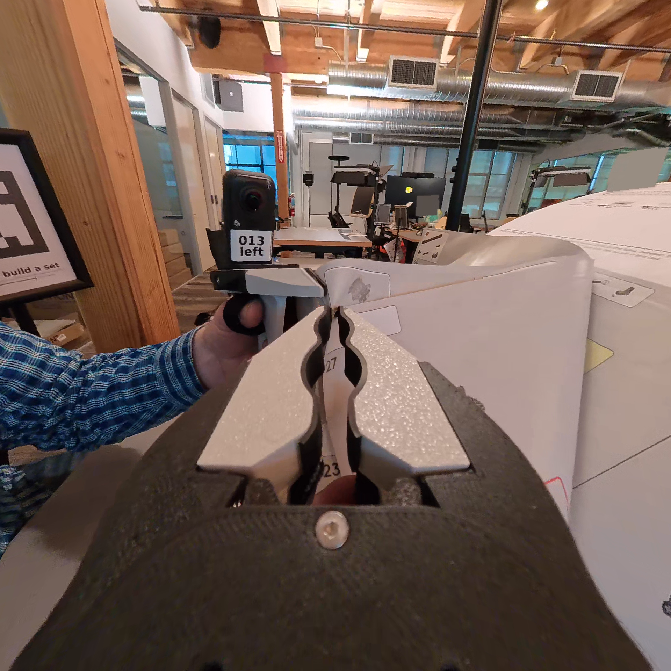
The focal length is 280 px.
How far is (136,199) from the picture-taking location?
75.7 centimetres

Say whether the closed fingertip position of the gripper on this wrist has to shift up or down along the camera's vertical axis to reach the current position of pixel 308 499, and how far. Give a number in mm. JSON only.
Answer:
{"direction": "down", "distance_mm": 109}

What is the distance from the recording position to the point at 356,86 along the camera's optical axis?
3.974m

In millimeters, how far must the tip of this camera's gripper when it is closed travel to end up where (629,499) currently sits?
182

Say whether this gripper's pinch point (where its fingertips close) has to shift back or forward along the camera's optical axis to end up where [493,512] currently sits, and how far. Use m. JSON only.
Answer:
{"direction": "back", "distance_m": 0.097}

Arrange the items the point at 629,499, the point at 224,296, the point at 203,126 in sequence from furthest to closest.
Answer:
the point at 203,126, the point at 224,296, the point at 629,499

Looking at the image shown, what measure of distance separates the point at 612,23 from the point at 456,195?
5634mm

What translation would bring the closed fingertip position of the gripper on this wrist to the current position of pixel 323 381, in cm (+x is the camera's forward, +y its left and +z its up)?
(0.5, 0.7, -4.1)

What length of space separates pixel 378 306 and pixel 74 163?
0.858 metres

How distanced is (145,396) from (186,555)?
1.176 ft

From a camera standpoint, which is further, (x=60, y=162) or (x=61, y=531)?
(x=60, y=162)

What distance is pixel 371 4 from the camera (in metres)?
3.091

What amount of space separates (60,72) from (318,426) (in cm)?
92.5

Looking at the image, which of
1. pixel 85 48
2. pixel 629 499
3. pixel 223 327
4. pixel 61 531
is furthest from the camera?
pixel 85 48

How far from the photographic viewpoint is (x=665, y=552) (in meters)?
0.131

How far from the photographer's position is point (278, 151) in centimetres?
471.3

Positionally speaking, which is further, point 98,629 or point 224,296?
point 224,296

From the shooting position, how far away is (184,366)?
305 mm

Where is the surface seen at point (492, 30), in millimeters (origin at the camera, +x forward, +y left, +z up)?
(845, -473, 915)

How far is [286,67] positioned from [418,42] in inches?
78.93

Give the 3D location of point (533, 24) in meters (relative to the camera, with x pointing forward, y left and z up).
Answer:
(3.910, -2.754, 4.322)

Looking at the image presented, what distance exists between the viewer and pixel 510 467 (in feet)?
0.209

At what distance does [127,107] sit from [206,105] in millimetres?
5520

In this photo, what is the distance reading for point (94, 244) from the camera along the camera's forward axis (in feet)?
2.313

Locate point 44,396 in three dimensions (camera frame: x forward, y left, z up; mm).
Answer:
(342, 353, -74)

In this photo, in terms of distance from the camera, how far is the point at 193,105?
4.263 meters

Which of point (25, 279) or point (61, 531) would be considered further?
point (25, 279)
